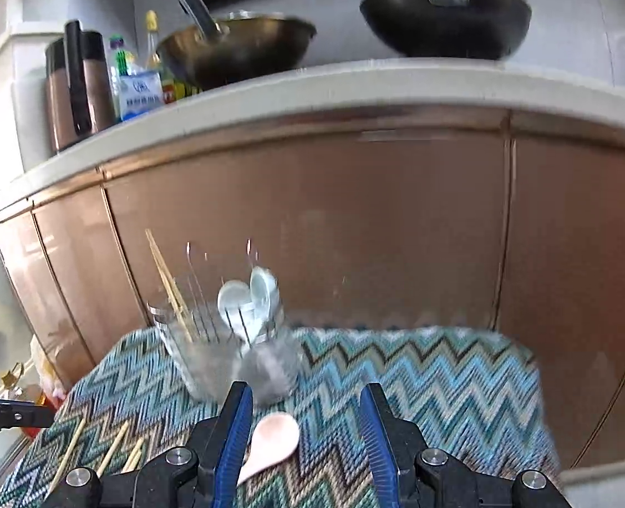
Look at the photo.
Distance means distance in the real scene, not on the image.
**Question:** Length of the straight line joining point (573, 293) and point (324, 395)?
**Answer:** 0.359 m

**Question:** Distance from camera to point (339, 296): does it exceed 0.8 m? (Y/N)
**Answer:** N

**Question:** How far does point (563, 315) sit from point (339, 296)?
**Answer:** 0.324 m

**Question:** How far is point (563, 315) from where the picture was taken?
**Answer:** 0.377 m

**Question:** point (527, 153) or point (91, 201) nearer to camera
**Answer:** point (527, 153)

**Question:** Checking: how far is point (43, 456) from my camera right now?
**Answer:** 0.269 m

**Question:** Looking at this photo, what's the depth of point (573, 293)?
**Answer:** 0.362 m

